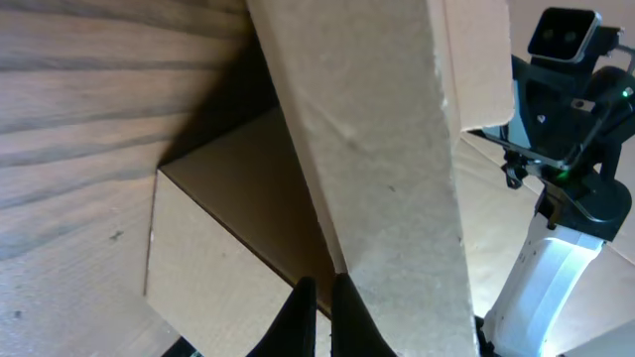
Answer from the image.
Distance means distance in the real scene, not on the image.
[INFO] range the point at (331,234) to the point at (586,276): 38 inches.
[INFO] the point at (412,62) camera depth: 2 inches.
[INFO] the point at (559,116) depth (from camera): 11 inches.
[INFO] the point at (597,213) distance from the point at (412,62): 15 inches.
